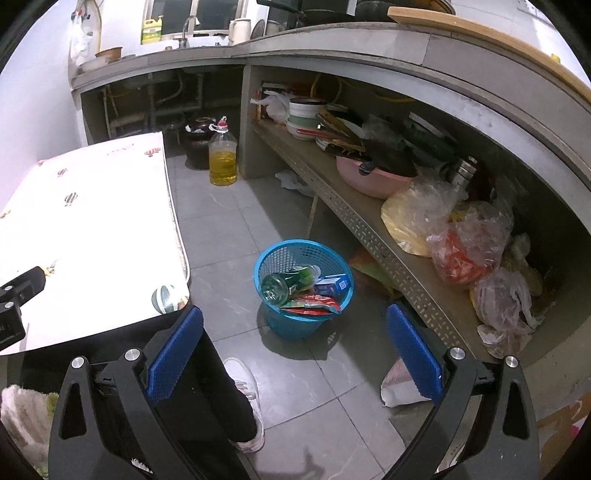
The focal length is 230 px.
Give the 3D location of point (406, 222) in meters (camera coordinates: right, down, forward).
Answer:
(0.245, -0.045, 0.448)

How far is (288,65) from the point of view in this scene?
54.5 cm

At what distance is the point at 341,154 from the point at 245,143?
782mm

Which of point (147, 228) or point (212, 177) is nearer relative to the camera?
point (147, 228)

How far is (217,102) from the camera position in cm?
130.5

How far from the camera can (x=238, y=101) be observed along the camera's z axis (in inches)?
55.35

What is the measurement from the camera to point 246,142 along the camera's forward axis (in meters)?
1.11

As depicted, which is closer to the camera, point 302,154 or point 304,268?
point 304,268

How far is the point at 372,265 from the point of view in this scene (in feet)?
2.32

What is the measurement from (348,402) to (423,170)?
28.47 inches

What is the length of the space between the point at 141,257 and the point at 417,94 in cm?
43.6

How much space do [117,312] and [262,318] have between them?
21.89 inches

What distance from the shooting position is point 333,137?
560mm

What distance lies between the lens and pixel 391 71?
272 millimetres

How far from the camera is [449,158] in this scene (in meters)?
0.59

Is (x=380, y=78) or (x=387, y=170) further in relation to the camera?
(x=387, y=170)

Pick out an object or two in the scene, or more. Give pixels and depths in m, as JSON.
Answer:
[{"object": "dark pot", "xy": [199, 142], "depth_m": 1.160}, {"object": "shelf", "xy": [354, 218], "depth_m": 0.535}, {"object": "green bottle", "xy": [290, 281], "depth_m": 0.487}, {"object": "oil bottle", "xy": [222, 159], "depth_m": 1.122}, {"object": "blue carton", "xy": [332, 283], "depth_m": 0.535}, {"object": "red wrapper", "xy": [313, 305], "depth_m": 0.466}]

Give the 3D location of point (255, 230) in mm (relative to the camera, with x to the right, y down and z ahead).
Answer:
(-165, -57, 975)
